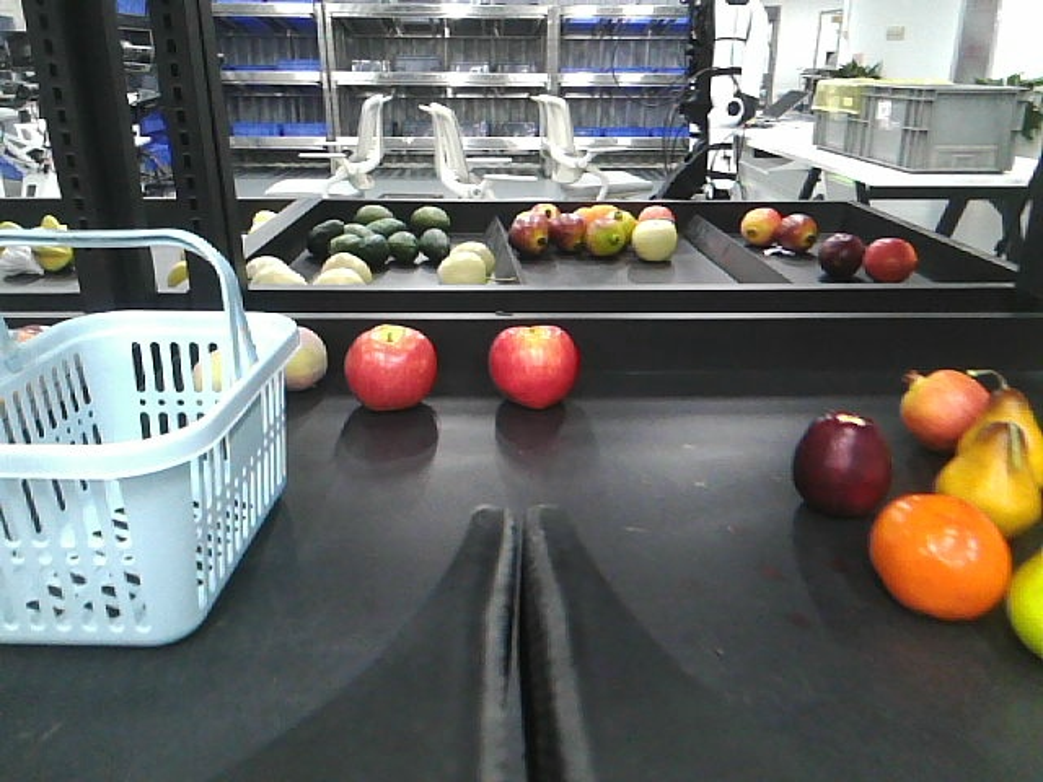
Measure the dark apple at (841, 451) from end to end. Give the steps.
Real span ≈ 8.2 cm
Endpoints: (841, 412), (841, 515)
Span in the image = 515 - 412 = 103 px
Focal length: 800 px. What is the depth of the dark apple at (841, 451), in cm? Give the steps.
Distance from the camera = focal length × real span / span in the image = 800 × 8.2 / 103 = 63.7 cm
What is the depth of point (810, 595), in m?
0.568
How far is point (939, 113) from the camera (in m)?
2.080
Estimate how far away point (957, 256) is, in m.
1.260
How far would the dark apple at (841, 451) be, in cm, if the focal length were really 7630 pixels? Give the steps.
Distance from the camera = focal length × real span / span in the image = 7630 × 8.2 / 103 = 607.4 cm
